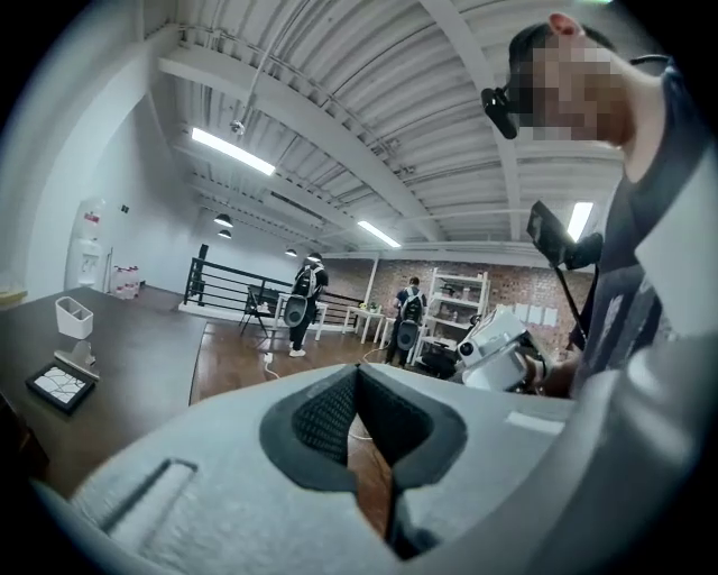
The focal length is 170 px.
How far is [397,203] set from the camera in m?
2.444

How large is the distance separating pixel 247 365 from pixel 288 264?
13.768 ft

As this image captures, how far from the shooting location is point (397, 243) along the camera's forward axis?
3419mm

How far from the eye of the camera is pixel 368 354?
3.152m

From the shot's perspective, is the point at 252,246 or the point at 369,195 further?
the point at 252,246

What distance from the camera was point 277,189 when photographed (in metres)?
2.877

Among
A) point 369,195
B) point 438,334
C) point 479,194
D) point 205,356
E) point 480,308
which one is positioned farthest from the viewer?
point 438,334

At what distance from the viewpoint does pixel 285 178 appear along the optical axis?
9.447 ft

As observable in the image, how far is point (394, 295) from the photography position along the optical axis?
4389 millimetres

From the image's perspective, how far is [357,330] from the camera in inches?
184.32

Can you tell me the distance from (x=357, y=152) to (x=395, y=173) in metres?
0.692

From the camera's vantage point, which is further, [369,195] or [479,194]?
[369,195]

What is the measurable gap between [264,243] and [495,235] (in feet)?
20.286

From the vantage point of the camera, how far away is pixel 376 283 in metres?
4.856

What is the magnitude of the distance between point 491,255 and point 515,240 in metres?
0.605

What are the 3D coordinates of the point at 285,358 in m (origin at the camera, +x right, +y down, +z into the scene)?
(-0.982, 1.035, 2.091)

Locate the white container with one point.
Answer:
[75, 317]

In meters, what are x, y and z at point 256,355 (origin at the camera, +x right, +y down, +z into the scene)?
(-1.315, 0.945, 1.915)
